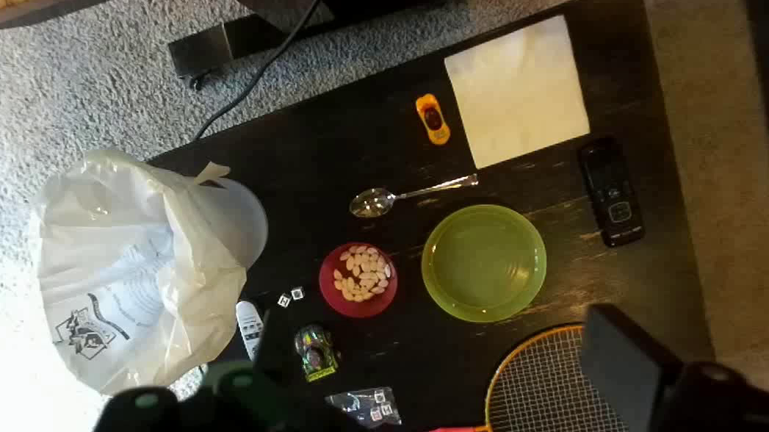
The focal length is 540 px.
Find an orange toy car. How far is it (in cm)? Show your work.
Location: (432, 121)
Edges: (422, 96), (444, 143)
Span in the image = sqrt((444 - 422)**2 + (143 - 96)**2) = 52 px
Real span ~ 7.5 cm
Distance = focal length * real span / span in the image = 540 * 7.5 / 52 = 77.9 cm
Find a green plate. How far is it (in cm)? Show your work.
Location: (484, 263)
Edges: (421, 264), (546, 264)
Span in the image = 546 - 421 = 125 px
Real span ~ 18.7 cm
Distance = focal length * real span / span in the image = 540 * 18.7 / 125 = 80.8 cm
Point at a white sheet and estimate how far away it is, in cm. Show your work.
Location: (518, 93)
Edges: (458, 111), (577, 73)
Span in the image = sqrt((577 - 458)**2 + (111 - 73)**2) = 125 px
Real span ~ 16.8 cm
Distance = focal length * real span / span in the image = 540 * 16.8 / 125 = 72.6 cm
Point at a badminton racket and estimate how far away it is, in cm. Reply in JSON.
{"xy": [548, 394], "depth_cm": 85.0}
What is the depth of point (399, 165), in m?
0.815
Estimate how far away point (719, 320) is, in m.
1.195
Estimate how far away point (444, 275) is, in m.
0.849
